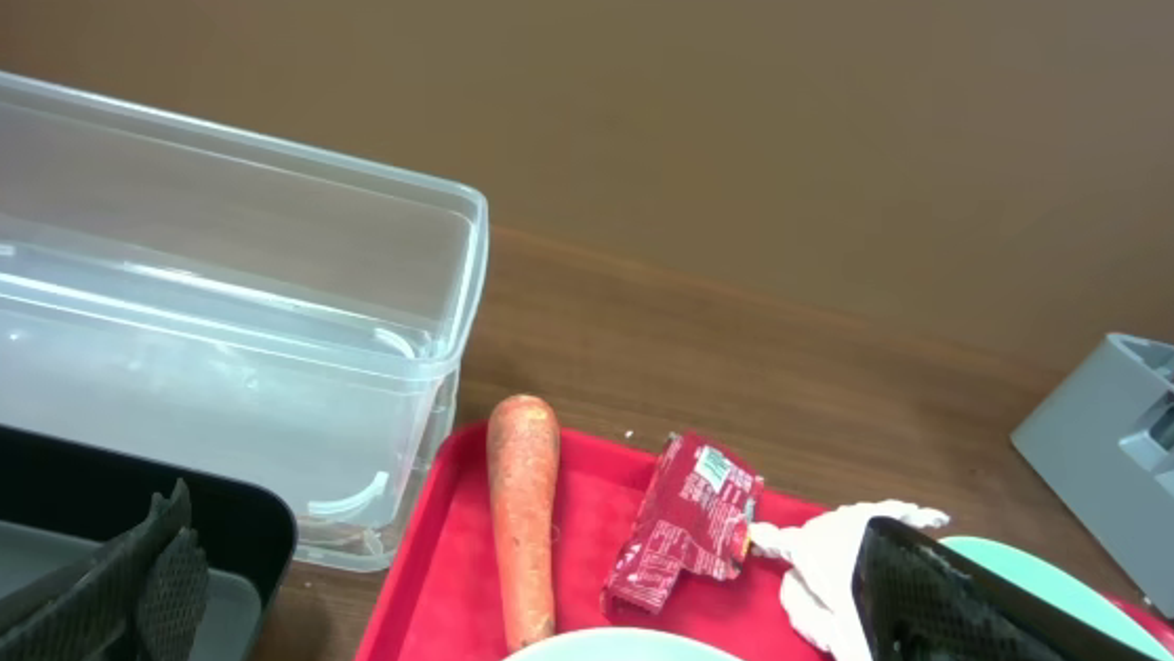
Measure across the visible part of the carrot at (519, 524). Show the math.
Real span ≈ 2.5 cm
Opposite edges: (493, 524), (550, 524)
Span in pixels = 550 - 493 = 57 px
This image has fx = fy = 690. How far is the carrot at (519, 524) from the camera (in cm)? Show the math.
Distance from the camera = focal length × real span / span in pixels = 690 × 2.5 / 57 = 30.3 cm
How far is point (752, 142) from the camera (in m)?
0.58
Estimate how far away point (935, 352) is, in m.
0.63
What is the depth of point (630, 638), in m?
0.26
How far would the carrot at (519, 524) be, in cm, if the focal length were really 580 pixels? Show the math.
Distance from the camera = focal length × real span / span in pixels = 580 × 2.5 / 57 = 25.4 cm
